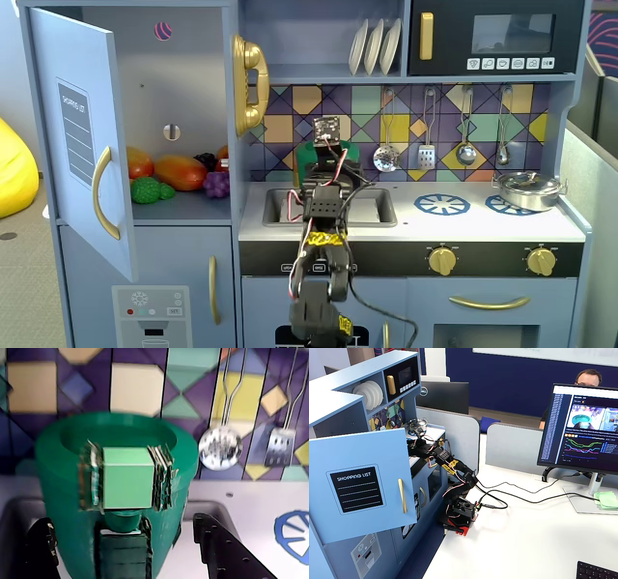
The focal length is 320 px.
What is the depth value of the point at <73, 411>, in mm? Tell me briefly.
It's about 364 mm away.
